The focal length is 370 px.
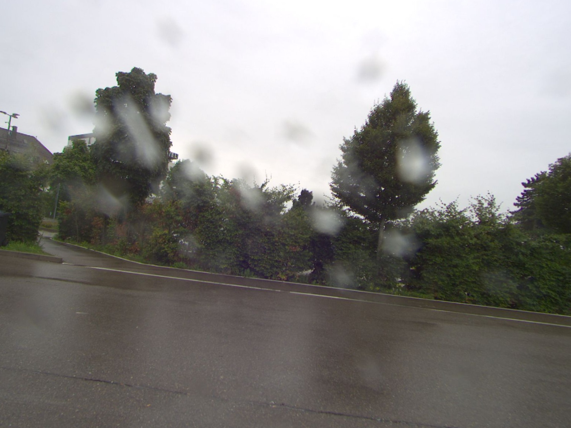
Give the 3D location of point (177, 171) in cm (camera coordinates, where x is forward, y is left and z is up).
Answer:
(5362, 1578, 590)

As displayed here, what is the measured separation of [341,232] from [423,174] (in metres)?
2.97

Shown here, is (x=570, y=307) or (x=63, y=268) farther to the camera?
(x=570, y=307)

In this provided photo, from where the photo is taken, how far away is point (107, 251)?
1262 cm

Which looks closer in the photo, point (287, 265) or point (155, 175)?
point (287, 265)

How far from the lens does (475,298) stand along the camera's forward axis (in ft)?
38.7

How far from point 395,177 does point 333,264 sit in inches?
128

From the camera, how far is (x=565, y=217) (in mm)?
13395

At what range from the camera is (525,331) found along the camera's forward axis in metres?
8.23

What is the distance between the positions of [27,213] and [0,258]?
6.83 ft

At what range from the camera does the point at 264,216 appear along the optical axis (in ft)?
38.2

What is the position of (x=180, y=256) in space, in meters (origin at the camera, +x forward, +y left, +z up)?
(11.09, 3.20, -1.26)

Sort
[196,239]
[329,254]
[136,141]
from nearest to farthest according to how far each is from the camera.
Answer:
[196,239]
[329,254]
[136,141]

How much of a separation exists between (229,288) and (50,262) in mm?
4798

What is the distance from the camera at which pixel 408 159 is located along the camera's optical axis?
1134 cm

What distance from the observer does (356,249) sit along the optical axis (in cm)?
1168

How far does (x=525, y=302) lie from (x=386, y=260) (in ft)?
14.5

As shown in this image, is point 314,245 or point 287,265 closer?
point 287,265

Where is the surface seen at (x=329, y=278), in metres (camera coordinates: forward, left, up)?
(11.65, -1.33, -1.94)

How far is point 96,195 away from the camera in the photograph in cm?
1544

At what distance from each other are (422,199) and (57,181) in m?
24.6

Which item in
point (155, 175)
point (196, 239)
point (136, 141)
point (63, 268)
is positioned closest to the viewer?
point (63, 268)

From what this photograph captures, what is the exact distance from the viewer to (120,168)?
1365 cm
